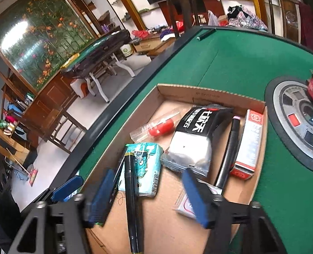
The Euclidean distance from the marker at <132, 203> to the cardboard box at <212, 96> measures 19.7 centimeters.
Straight-line distance, pixel <110, 72> to pixel <171, 215>: 264.5 centimeters.
The distance between the lens and the cardboard box at <212, 96> is 20.5 centimeters.
The distance from the camera to the marker at <132, 203> is 15.7 centimeters.
From where the picture was taken, pixel <216, 93> is about 19.7 centimeters away.
In this photo, of pixel <110, 72> and pixel <155, 128>, the more distant one is pixel <110, 72>.
